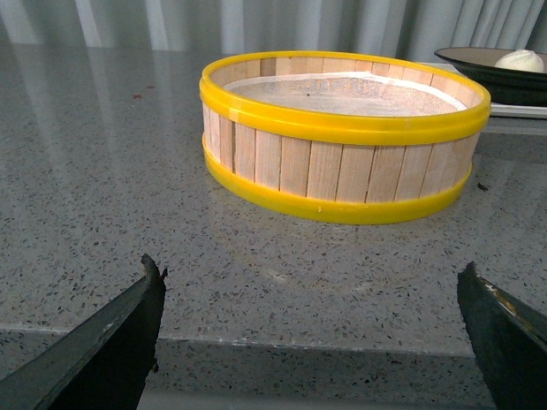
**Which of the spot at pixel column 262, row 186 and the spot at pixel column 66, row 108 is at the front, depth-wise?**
the spot at pixel column 262, row 186

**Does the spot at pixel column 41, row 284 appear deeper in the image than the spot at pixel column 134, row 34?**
no

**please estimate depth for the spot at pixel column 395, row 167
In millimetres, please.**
201 millimeters

